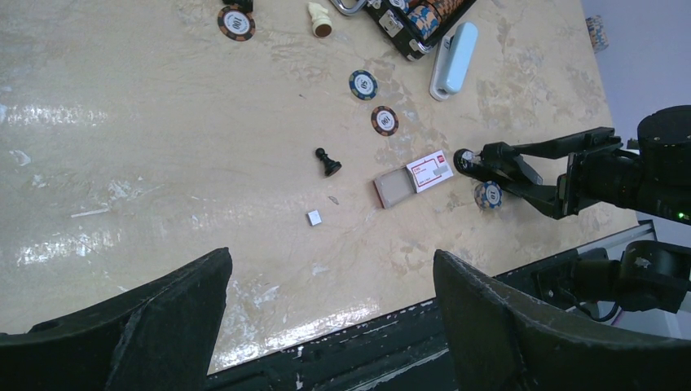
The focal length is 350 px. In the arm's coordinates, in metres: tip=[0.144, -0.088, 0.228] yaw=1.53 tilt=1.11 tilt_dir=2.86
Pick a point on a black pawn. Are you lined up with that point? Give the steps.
Black pawn: pixel (332, 166)
Going straight down, the gripper lands at: (241, 265)
Gap right in the image ≈ 0.086 m
Gap up in the image ≈ 0.108 m
Image right, in the arm's axes = (cos(yaw), sin(yaw)) = (cos(1.53), sin(1.53)) = (0.041, 0.999)
Image up, in the arm's axes = (-sin(yaw), cos(yaw)) = (-0.999, 0.041)
Move = gap right * image right + gap up * image up = 0.086 * (0.041, 0.999) + 0.108 * (-0.999, 0.041) = (-0.104, 0.090) m
New position = tip + move = (0.144, -0.088) + (-0.104, 0.090) = (0.040, 0.002) m
Distance to move = sqrt((-0.104)^2 + 0.090^2) = 0.138 m
Lined up (within 0.02 m)? 0.138 >= 0.02, so no
